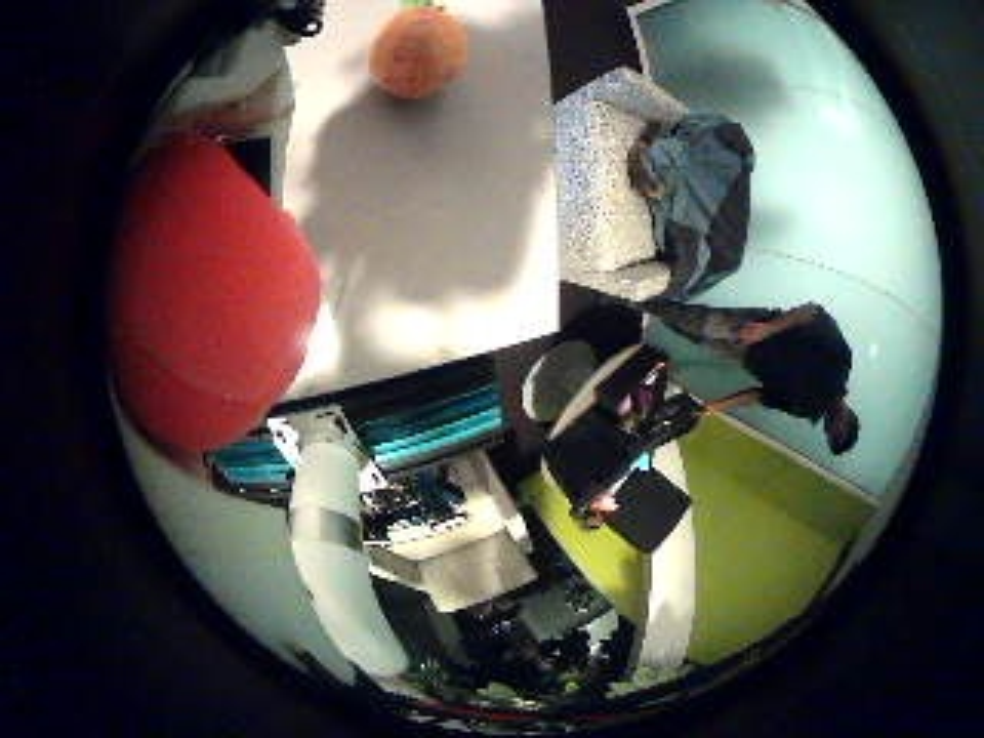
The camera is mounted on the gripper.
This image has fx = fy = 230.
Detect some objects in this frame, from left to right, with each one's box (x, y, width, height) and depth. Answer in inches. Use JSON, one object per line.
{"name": "black laptop", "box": [544, 409, 99, 101], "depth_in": 28.8}
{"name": "grey speckled armchair", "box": [554, 68, 132, 233], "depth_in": 29.7}

